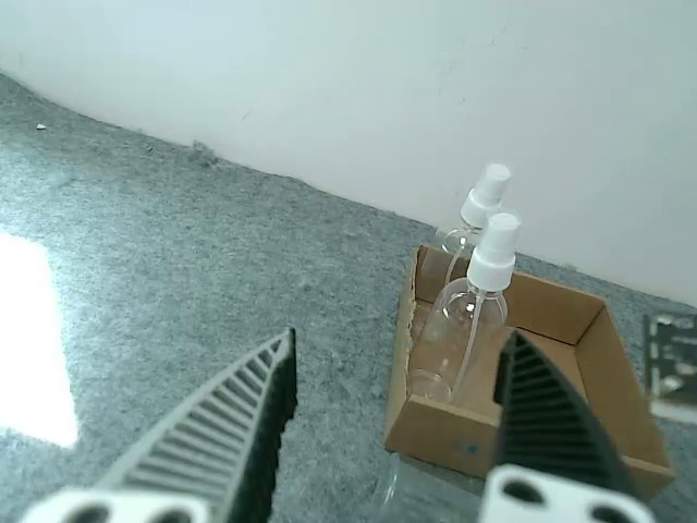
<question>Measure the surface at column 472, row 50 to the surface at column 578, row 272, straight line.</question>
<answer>26.3 centimeters</answer>
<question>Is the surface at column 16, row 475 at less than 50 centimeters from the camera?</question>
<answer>Yes</answer>
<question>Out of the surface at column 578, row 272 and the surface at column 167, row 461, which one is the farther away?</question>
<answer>The surface at column 578, row 272</answer>
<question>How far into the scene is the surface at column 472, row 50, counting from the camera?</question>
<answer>43.2 centimeters</answer>
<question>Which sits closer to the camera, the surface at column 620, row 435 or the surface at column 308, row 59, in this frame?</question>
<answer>The surface at column 620, row 435</answer>
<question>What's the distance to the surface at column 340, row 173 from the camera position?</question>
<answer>52.4 centimeters</answer>
